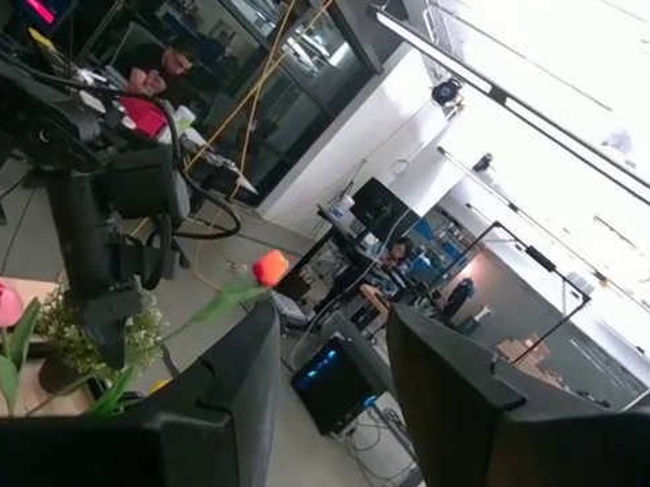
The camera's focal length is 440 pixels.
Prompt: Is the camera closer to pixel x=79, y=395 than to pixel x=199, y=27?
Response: Yes.

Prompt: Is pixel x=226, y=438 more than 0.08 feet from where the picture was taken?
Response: Yes.

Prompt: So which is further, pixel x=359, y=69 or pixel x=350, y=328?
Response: Pixel x=359, y=69.

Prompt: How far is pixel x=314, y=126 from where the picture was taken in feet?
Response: Roughly 17.3 feet.

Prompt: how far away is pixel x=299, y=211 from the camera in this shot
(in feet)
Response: Roughly 18.6 feet.

